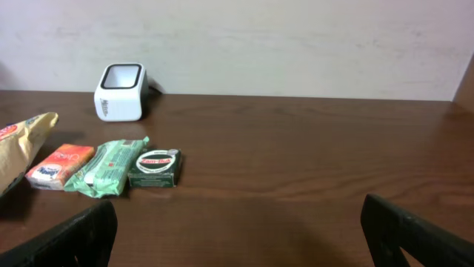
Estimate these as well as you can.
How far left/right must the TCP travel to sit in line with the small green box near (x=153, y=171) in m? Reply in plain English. Centering the tool tip on the small green box calls for a sideways translation of 0.111 metres left.
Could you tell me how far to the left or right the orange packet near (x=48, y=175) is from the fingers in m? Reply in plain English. The left-right offset of the orange packet near (x=48, y=175) with respect to the end effector is 0.244 metres left.
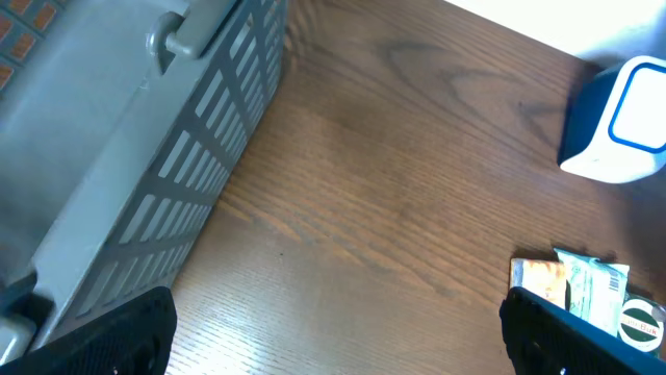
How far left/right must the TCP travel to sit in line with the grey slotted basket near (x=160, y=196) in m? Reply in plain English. Centering the tool tip on the grey slotted basket near (x=160, y=196) calls for a sideways translation of 0.091 metres left.
